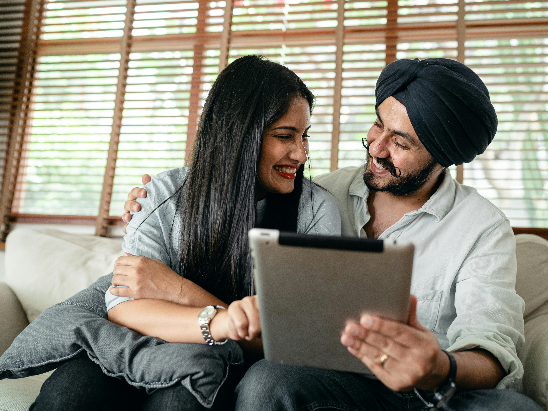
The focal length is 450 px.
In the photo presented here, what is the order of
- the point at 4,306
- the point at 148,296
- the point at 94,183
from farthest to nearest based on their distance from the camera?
the point at 94,183 → the point at 4,306 → the point at 148,296

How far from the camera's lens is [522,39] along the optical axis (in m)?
1.96

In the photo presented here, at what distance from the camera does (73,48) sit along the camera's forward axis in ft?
8.31

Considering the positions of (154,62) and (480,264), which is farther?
(154,62)

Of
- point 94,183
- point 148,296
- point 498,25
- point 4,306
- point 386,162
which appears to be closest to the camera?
point 148,296

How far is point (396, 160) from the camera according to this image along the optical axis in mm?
1316

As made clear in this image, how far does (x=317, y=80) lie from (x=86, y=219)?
1382mm

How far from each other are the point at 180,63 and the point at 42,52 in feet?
2.77

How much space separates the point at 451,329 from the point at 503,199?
1047 millimetres

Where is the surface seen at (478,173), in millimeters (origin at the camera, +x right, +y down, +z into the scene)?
(908, -143, 1947)

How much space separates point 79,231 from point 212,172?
1.45 metres

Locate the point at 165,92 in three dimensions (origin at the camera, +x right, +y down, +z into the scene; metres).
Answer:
(-0.57, -0.60, 2.37)

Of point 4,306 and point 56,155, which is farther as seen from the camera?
point 56,155

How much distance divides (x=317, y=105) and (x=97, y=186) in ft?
4.08

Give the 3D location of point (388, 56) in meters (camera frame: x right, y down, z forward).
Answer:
(0.55, -0.72, 2.13)

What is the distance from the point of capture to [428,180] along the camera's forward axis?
1.36m

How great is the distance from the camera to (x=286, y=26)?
227cm

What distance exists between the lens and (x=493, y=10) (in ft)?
6.49

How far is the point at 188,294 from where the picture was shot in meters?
1.03

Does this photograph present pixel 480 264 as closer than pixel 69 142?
Yes

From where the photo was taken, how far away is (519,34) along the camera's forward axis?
6.48 feet

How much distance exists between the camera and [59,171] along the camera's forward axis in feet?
8.03

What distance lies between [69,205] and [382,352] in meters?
2.11
